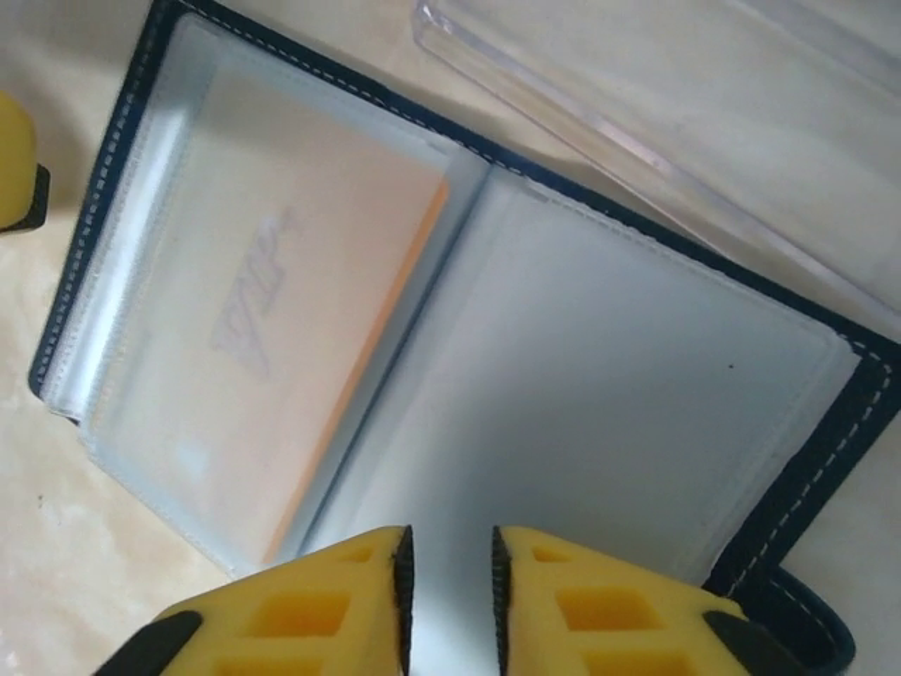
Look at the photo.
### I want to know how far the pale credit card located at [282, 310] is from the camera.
The camera is 11.6 centimeters from the pale credit card located at [282, 310].

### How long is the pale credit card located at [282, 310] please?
I'd put the pale credit card located at [282, 310] at 9.4 centimeters.

